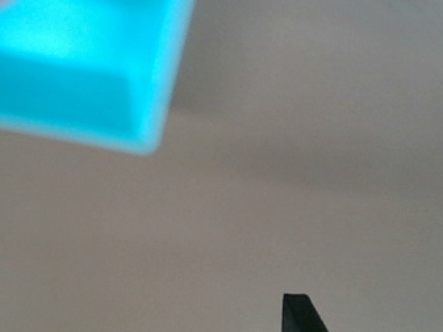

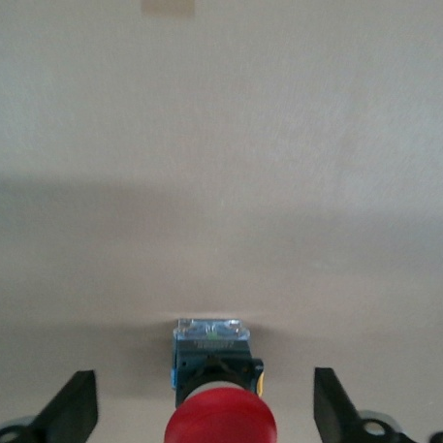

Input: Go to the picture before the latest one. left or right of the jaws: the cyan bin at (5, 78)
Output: Left.
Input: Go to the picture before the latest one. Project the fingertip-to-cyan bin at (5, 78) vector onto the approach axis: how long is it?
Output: About 4.1 inches.
